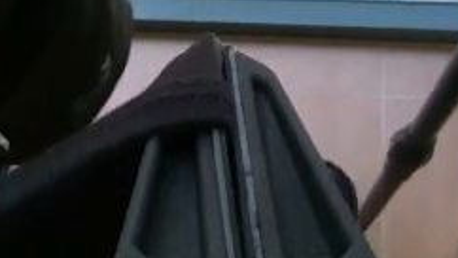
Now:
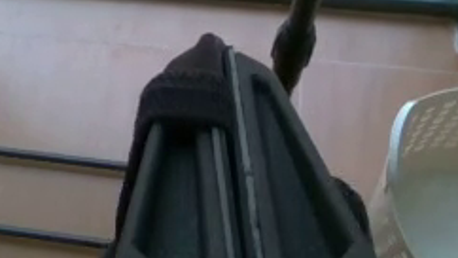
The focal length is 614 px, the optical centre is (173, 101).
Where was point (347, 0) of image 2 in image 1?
[424, 34]
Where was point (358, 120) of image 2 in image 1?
[445, 158]
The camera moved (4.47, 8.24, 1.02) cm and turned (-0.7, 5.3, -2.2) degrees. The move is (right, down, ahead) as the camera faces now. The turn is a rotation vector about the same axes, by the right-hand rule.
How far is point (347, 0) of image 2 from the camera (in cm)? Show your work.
In image 1: (424, 34)
Lens distortion: small
Without the rotation = (424, 34) rotated by (0.7, -5.3, 2.2) degrees = (363, 37)
Parallax in y = 37 - 0 = 37 px
Pixels from centre = 37 - 101 = -64 px
Depth = (focal length * move down - pixels from centre * move ahead) / parallax = (614 * 8.24 - (-64) * 1.02) / 37 = (5059.36 - (-65.28)) / 37 = 5124.64 / 37 = 138.5 cm
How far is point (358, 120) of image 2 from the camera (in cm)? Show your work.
In image 1: (445, 158)
Lens distortion: small
Without the rotation = (445, 158) rotated by (0.7, -5.3, 2.2) degrees = (377, 158)
Parallax in y = 158 - 120 = 38 px
Pixels from centre = 158 - 101 = 57 px
Depth = (focal length * move down - pixels from centre * move ahead) / parallax = (614 * 8.24 - 57 * 1.02) / 38 = (5059.36 - 58.14) / 38 = 5001.22 / 38 = 131.6 cm
